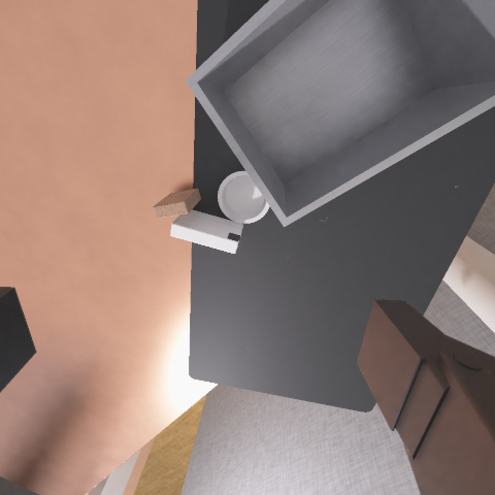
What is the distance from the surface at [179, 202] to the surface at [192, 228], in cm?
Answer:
Approximately 2.9 centimetres.
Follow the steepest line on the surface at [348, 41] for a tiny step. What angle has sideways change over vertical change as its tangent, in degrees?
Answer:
Approximately 90°.
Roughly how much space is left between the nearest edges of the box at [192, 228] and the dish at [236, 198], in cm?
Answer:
Approximately 0.5 centimetres.
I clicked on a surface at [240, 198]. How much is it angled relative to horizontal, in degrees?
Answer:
Approximately 0°.
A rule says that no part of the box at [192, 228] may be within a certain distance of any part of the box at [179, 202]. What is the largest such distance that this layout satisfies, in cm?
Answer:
Approximately 0.7 centimetres.
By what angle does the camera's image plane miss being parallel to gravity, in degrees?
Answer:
Approximately 63°.
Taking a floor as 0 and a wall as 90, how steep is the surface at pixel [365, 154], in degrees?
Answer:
Approximately 90°.
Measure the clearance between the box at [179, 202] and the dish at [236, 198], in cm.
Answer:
Approximately 2.2 centimetres.
